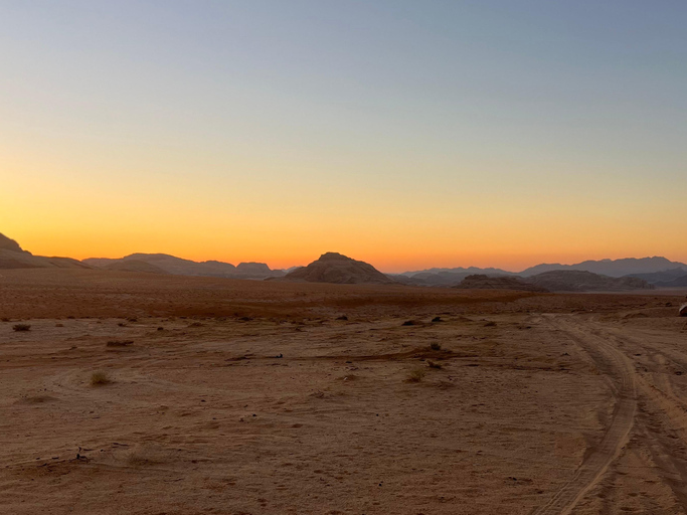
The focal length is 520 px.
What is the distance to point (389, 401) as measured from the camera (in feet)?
29.1

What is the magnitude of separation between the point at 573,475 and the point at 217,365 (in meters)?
9.35

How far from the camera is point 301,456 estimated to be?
615cm

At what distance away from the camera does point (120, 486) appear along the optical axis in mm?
5230

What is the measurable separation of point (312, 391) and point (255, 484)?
4.30 metres

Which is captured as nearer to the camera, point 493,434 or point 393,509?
point 393,509

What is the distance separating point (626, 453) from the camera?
6003mm

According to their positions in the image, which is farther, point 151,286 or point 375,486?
point 151,286

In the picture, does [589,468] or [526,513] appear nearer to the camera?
[526,513]

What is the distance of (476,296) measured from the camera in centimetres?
4592

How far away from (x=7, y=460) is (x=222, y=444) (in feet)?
7.61

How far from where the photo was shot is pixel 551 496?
4.87 m

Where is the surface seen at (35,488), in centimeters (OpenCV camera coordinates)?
(-298, 224, 511)

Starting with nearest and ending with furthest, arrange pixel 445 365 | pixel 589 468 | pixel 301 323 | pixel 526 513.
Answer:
pixel 526 513 < pixel 589 468 < pixel 445 365 < pixel 301 323

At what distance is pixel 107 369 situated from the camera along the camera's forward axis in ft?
39.9

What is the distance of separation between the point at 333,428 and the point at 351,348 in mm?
8285

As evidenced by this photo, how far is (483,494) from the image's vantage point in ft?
16.4

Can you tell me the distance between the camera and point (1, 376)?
1130 centimetres

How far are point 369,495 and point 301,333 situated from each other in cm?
1476

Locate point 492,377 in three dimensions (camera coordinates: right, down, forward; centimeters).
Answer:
(314, 254, 1083)

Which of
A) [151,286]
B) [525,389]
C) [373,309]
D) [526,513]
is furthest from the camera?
[151,286]

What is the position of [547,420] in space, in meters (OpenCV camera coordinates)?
(3.00, 2.40, 7.51)

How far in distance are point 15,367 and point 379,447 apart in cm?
1004
